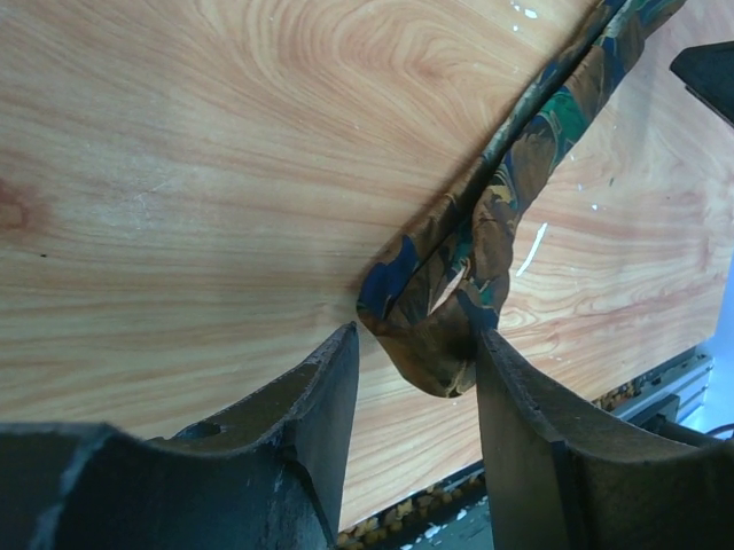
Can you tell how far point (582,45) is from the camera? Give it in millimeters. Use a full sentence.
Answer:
In camera coordinates, point (582,45) has a depth of 221 millimeters.
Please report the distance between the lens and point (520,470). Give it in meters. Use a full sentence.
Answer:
Along the camera's viewing axis, point (520,470) is 0.080 meters out.
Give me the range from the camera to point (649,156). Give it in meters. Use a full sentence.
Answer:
The z-distance from the camera to point (649,156) is 0.330 meters.
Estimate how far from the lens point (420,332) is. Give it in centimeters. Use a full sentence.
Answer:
The distance from the camera to point (420,332) is 14.6 centimeters.
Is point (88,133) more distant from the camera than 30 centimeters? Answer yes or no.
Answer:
no
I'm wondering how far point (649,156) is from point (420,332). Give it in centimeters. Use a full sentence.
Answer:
Measured in 3D, the distance from point (420,332) to point (649,156) is 27.9 centimeters.
